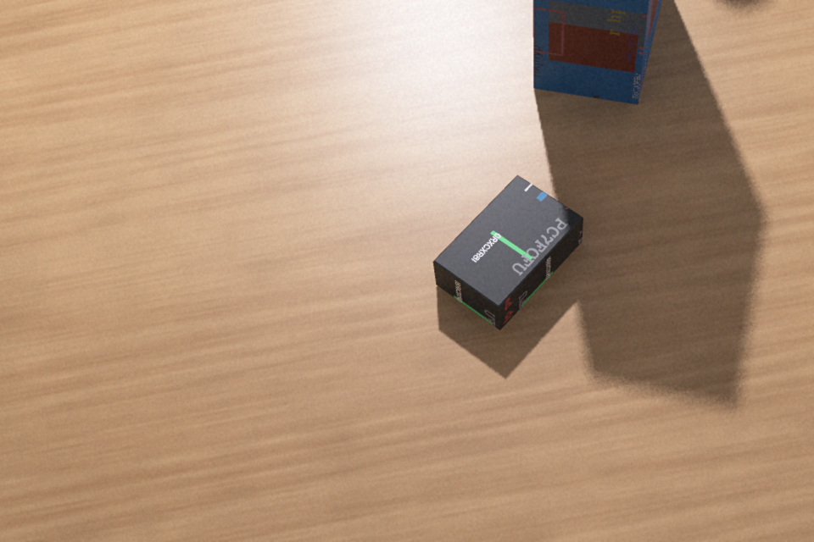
Operator: Find the depth of the spot at <759, 241>. No need to be exact.
Robot: 71 centimetres
Operator: how far away is the box located at <508, 251> from the camera in this shot
No need to be exact.
Robot: 69 centimetres
Operator: What distance separates the box located at <508, 251> from the spot at <638, 52>? No need to be exact.
Robot: 14 centimetres
Operator: What distance is there between the spot at <792, 11> and the spot at <569, 14>? No need to be exact.
Robot: 17 centimetres
Operator: Would you say the spot at <569, 14> lies more than 100 centimetres from where the camera is? Answer yes or no.
Robot: no
Operator: Estimate the distance between the camera and the spot at <10, 418>. No need to be exact.
Robot: 69 centimetres
Operator: Are the camera and the spot at <119, 168> less than 30 centimetres apart? Answer yes or no.
Robot: no
